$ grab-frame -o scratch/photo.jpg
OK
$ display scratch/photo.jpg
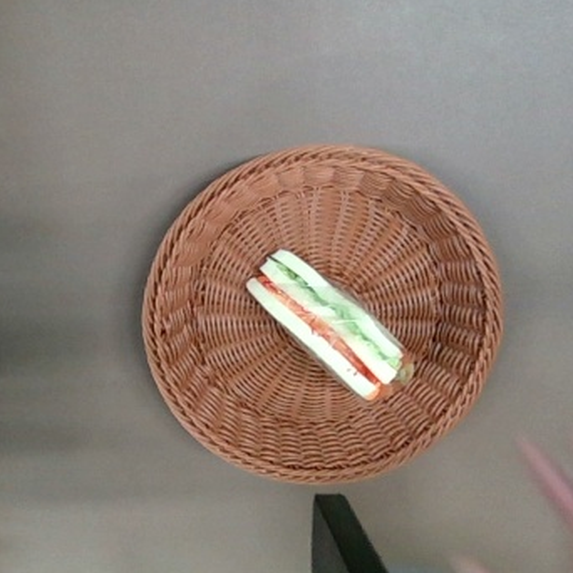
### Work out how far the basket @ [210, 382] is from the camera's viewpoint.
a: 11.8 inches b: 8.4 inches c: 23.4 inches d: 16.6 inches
c

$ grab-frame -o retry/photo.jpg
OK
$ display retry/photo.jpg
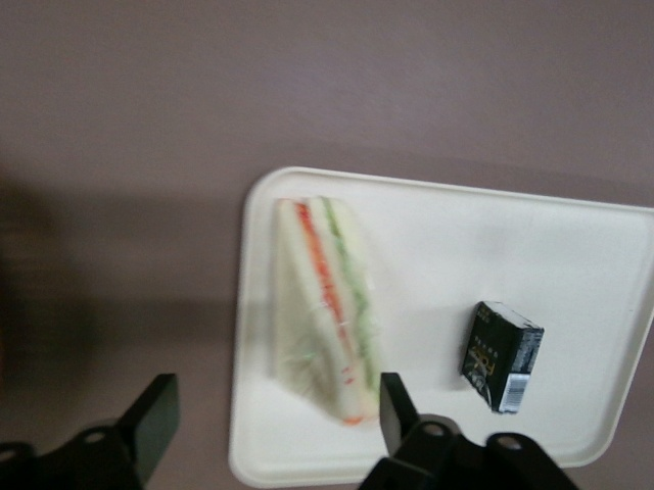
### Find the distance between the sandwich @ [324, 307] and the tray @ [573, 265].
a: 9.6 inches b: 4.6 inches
a

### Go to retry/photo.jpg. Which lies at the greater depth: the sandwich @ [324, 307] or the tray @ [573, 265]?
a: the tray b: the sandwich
a

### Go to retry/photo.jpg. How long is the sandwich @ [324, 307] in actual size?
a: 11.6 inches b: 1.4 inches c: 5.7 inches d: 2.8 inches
c

